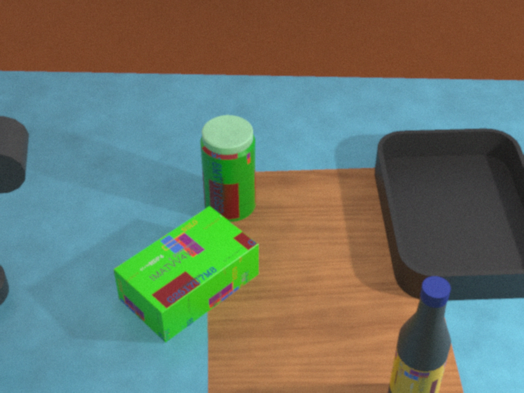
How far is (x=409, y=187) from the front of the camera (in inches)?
53.20

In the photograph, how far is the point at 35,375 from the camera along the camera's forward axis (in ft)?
3.634

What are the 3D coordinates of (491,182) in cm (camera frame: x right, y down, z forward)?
(36.7, -2.3, 136.1)

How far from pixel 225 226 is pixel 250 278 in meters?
0.084

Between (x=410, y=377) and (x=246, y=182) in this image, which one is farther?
(x=246, y=182)

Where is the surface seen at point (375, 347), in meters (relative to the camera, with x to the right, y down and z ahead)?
(0.152, 0.202, 1.138)

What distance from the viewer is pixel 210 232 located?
1.197 m

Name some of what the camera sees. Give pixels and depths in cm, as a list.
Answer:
- box [187, 273]: 114.4 cm
- bottle [423, 342]: 95.1 cm

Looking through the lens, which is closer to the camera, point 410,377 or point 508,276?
point 410,377

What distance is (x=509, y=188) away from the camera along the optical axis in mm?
1350

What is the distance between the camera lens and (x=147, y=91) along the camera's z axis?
5.033 ft

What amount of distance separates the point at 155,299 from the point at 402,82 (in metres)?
0.683

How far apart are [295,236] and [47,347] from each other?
393mm

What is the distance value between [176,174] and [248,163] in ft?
0.631

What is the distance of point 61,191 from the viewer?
1.351 metres

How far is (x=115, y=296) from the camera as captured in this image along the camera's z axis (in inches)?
47.25

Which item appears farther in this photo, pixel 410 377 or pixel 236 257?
pixel 236 257

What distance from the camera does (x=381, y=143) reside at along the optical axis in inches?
53.14
